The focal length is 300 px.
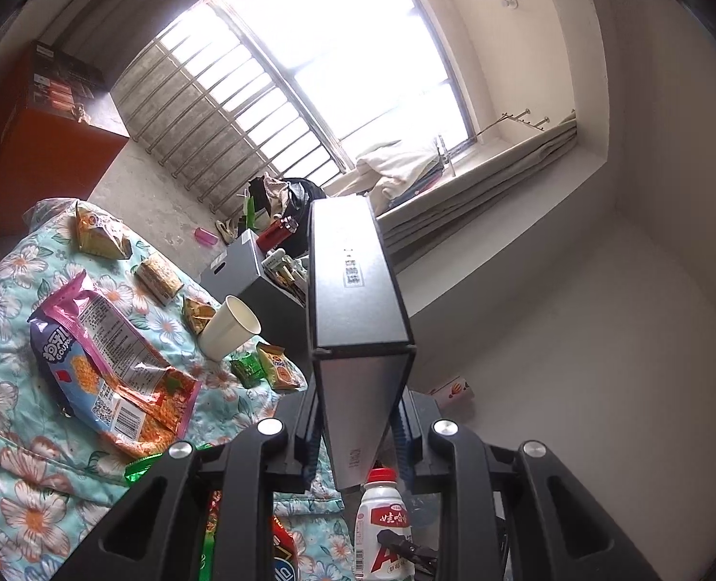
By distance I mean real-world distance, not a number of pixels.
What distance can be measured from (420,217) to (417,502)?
1.537 metres

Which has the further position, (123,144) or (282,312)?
(282,312)

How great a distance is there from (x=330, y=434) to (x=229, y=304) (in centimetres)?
37.8

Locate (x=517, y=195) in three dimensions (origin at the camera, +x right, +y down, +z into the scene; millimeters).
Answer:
(925, -557, 1479)

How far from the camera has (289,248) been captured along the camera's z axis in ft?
4.846

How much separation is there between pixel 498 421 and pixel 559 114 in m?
2.324

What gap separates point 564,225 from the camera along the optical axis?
1414 mm

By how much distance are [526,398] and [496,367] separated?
267mm

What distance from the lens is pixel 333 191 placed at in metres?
2.264

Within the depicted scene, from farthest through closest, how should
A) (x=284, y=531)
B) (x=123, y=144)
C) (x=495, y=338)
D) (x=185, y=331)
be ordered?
1. (x=495, y=338)
2. (x=123, y=144)
3. (x=185, y=331)
4. (x=284, y=531)

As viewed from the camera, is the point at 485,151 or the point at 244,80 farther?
the point at 485,151

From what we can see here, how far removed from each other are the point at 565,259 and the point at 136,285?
6.944ft

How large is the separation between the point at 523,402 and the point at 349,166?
210.7 cm

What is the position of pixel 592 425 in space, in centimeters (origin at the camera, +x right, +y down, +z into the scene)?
(130.4, 72.8, 112.3)

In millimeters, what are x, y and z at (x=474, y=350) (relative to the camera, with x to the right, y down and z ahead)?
(707, 359, 1667)

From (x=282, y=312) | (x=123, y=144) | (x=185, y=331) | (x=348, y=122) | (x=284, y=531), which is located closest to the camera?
(x=284, y=531)

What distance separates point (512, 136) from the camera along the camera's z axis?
7.689ft

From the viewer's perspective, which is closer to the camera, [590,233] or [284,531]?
[284,531]

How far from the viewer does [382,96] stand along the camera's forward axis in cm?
217.9

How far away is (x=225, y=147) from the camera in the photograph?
173.6cm

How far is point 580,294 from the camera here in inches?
57.34

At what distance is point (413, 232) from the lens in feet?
4.963

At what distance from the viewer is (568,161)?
55.26 inches
